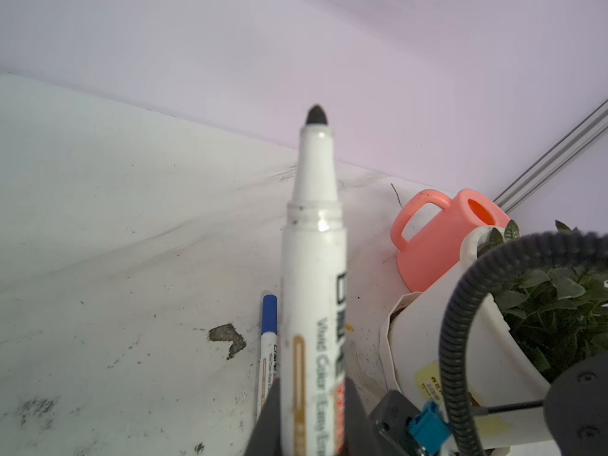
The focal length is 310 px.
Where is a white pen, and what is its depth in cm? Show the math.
Pixel: (314, 256)
Edge pixels: (280, 302), (345, 303)
Size in pixels = √((345 − 280)² + (303 − 302)²) = 65 px
Real size ≈ 1.3 cm
Distance from the camera = focal length × real size ÷ size in pixels = 310 × 1.3 ÷ 65 = 6.2 cm
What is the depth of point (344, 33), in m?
0.369
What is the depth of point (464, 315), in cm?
9.5
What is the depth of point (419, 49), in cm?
40.3
